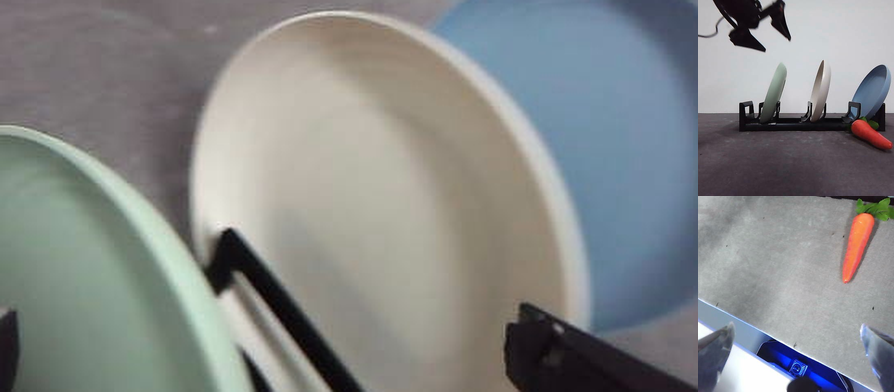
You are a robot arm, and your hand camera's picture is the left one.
Input: How far ahead of the fingertips, in the direction they point, is the rack prong at x=288, y=342? Answer in centimeters. Answer in a sentence.
Output: In the gripper's forward direction, the gap from the tips to the rack prong at x=288, y=342 measures 20.0 cm.
Input: how much do we shift the wrist sideways to center the fingers on the rack prong at x=288, y=342
Answer in centimeters. Answer in a sentence.
Output: To line the gripper up with the rack prong at x=288, y=342, it needs to move 0.9 cm to the right.
